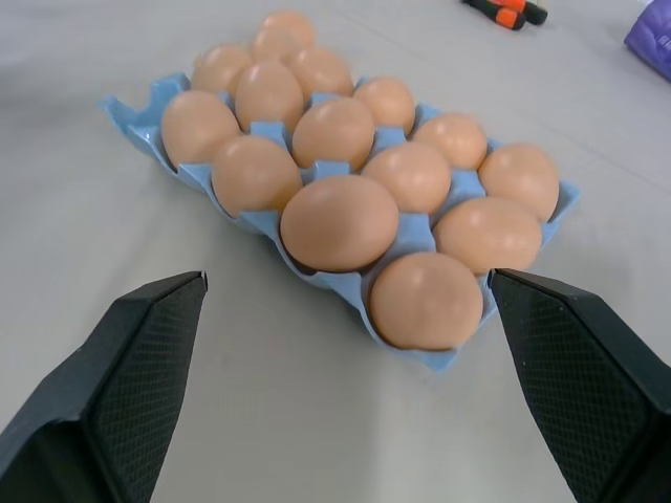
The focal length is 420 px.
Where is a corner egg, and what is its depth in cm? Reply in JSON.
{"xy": [255, 173], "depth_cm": 17.8}
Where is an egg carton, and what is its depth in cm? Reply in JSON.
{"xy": [141, 126], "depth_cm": 22.9}
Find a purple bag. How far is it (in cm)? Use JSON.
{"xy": [648, 39], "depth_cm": 41.0}
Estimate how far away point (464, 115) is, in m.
0.219
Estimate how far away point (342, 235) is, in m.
0.160
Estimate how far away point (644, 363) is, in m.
0.061
